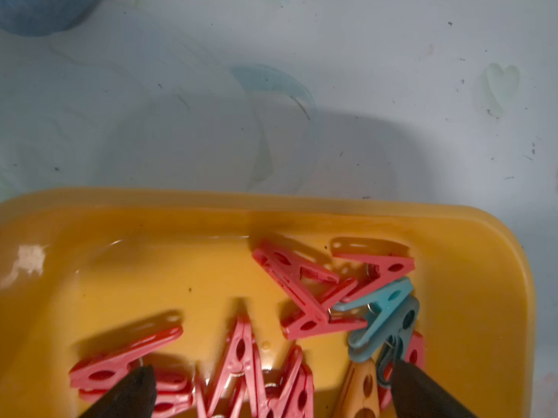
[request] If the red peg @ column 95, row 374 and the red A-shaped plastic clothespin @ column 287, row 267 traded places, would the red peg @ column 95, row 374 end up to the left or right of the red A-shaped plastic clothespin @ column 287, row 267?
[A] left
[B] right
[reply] B
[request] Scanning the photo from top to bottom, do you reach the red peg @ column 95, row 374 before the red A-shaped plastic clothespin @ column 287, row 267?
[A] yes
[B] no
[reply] B
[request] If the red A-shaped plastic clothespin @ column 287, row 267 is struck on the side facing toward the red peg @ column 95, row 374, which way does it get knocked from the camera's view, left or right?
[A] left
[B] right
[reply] B
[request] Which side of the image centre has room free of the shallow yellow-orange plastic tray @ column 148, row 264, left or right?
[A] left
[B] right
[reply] B
